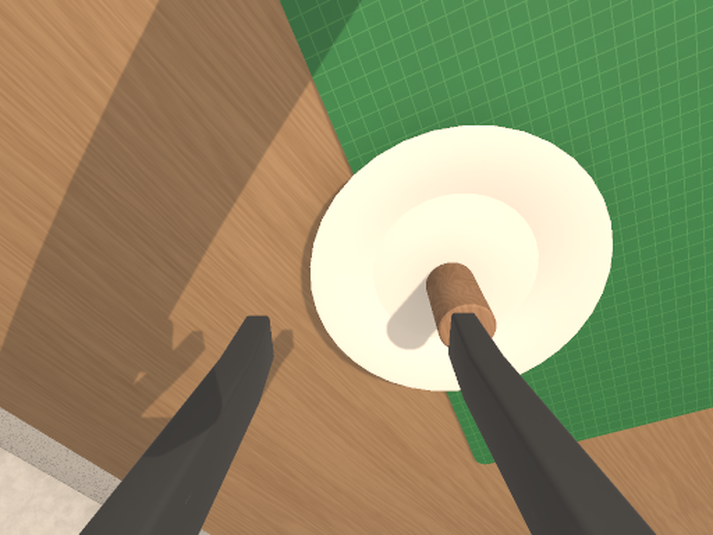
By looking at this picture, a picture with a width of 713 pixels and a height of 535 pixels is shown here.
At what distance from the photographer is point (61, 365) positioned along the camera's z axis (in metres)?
0.366

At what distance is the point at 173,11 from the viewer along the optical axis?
24.0cm

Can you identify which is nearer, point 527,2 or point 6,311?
point 527,2

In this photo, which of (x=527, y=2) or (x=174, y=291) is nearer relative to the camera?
(x=527, y=2)

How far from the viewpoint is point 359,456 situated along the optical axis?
41.5 centimetres

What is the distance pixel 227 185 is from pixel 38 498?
89.65 inches

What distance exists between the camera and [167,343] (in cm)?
35.2

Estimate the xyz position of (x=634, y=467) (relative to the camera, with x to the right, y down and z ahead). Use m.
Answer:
(0.284, 0.204, 0.417)

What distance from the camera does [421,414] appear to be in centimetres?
38.7

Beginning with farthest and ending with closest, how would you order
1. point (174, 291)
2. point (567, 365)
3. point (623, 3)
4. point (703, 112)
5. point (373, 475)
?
point (373, 475)
point (567, 365)
point (174, 291)
point (703, 112)
point (623, 3)

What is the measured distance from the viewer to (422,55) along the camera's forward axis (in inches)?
9.69

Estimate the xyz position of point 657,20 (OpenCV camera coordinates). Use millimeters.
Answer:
(175, -143, 236)

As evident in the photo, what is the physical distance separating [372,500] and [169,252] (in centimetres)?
34.0

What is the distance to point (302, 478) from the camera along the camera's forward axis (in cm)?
43.2

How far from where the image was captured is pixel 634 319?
1.086 ft

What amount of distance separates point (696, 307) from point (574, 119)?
193 mm

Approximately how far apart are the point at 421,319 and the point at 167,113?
0.770ft
